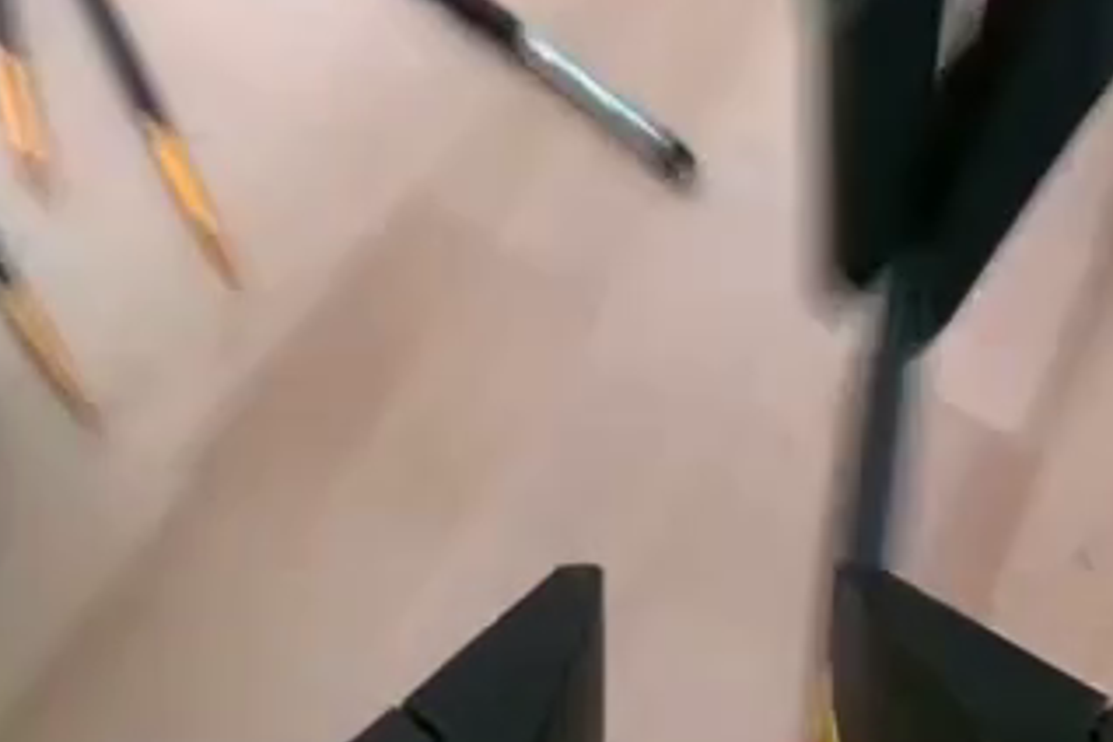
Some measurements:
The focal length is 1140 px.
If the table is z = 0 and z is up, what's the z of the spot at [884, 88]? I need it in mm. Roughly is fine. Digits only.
101
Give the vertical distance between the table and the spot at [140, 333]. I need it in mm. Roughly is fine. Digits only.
0
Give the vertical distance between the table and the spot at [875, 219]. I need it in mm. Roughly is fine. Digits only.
87
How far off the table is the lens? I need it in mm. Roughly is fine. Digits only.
193
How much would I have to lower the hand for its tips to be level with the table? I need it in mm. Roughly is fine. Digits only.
90
